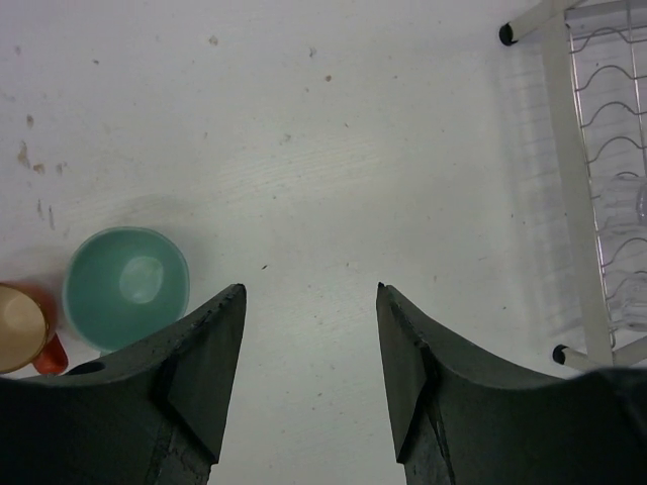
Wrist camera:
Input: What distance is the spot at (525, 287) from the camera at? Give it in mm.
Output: approx. 461 mm
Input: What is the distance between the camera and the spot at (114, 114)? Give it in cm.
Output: approx. 33.0 cm
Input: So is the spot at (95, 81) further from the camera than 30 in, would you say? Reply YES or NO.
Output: NO
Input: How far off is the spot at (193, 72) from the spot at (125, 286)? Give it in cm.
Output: approx. 19.6 cm
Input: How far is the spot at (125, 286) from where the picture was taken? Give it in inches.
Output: approx. 13.3 in
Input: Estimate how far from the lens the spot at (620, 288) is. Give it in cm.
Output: approx. 40.6 cm
